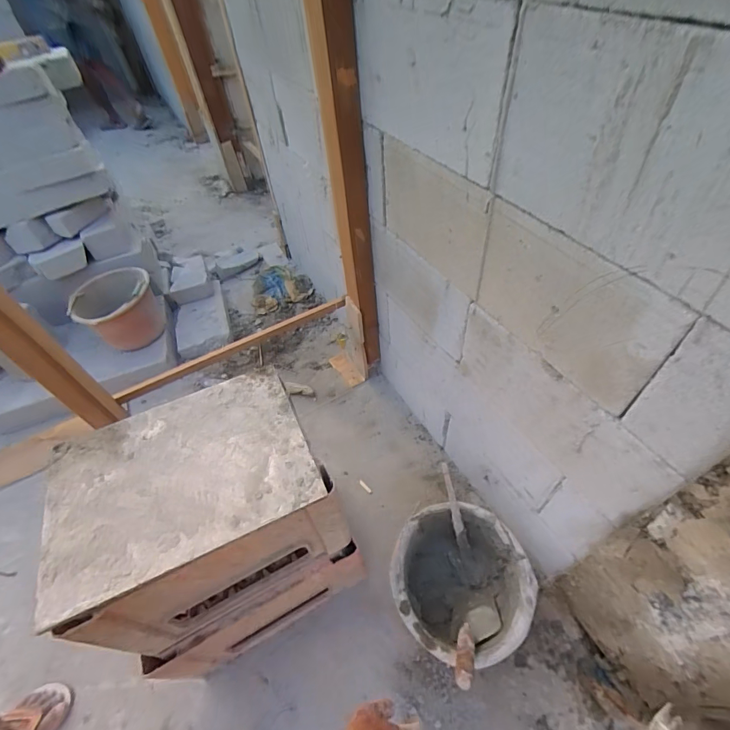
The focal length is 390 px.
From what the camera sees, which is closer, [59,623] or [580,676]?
[59,623]

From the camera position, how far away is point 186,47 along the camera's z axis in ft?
6.903

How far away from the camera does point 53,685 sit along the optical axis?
91.3 centimetres

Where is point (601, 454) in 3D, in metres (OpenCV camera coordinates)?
(0.357, 0.135, 0.590)

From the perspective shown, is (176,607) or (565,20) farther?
(176,607)

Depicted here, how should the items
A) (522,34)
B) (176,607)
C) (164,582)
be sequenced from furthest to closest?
(176,607) > (164,582) > (522,34)

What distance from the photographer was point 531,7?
39.7cm

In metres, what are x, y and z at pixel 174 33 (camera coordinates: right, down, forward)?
(-1.041, -1.814, 2.135)

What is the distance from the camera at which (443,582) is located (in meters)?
0.945

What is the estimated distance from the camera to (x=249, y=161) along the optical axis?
2.233 metres

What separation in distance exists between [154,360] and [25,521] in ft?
2.061

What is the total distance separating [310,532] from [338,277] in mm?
1106

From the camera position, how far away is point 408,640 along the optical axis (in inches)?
35.56

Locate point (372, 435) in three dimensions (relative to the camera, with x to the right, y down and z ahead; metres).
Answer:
(0.024, 0.229, 1.273)

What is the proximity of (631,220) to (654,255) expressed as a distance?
0.043 m

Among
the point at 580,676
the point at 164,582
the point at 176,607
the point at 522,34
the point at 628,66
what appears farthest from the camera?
the point at 580,676

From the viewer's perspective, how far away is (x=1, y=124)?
1192 millimetres

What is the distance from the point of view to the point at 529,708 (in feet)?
2.700

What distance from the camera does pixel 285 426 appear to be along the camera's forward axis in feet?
2.182

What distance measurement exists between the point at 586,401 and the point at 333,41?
2.276ft

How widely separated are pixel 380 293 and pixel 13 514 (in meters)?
1.341

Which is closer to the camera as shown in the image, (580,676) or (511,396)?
(511,396)

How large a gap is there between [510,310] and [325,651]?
2.874ft
